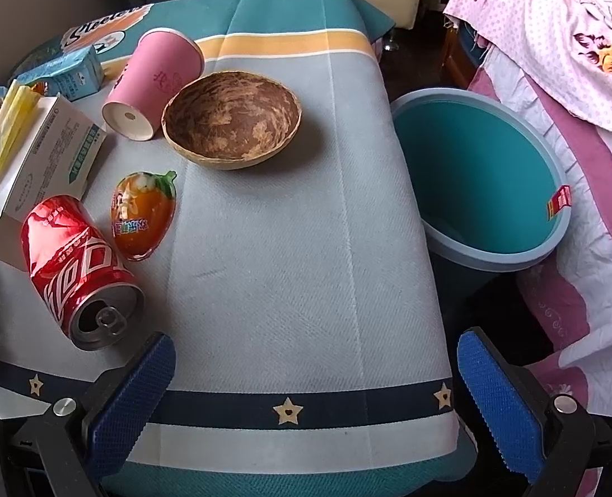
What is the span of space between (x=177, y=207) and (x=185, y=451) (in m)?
0.162

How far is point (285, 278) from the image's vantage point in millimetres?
208

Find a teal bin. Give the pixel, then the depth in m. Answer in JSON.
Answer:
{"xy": [479, 189], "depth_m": 0.452}

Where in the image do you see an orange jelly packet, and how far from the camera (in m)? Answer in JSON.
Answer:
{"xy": [142, 215], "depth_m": 0.212}

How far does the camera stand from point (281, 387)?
179 mm

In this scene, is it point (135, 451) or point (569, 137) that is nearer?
point (135, 451)

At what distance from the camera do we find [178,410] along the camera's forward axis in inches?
6.80

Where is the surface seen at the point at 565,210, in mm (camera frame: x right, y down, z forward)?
(272, -38, 285)

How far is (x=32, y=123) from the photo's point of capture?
197 millimetres

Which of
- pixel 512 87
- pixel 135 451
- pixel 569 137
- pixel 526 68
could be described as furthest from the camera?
pixel 512 87

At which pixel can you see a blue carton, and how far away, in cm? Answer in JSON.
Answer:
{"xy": [69, 73], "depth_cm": 27.2}

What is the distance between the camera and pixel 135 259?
21.5 centimetres

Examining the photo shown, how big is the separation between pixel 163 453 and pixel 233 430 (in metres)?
0.046

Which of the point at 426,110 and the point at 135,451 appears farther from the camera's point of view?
the point at 426,110

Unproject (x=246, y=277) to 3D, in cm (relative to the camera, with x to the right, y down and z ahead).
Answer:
(-3.7, 1.8, 20.9)

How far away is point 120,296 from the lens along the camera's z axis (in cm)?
17.1

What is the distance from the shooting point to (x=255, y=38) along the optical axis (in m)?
0.330

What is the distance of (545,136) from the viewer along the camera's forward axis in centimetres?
42.1

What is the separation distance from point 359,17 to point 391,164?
0.261 meters

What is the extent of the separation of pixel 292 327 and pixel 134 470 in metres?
0.134

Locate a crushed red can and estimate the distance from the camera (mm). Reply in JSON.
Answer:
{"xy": [75, 267], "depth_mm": 159}

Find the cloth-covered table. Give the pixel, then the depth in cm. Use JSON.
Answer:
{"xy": [299, 279], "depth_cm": 20.8}

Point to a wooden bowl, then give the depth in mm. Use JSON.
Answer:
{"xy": [232, 120], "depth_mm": 265}
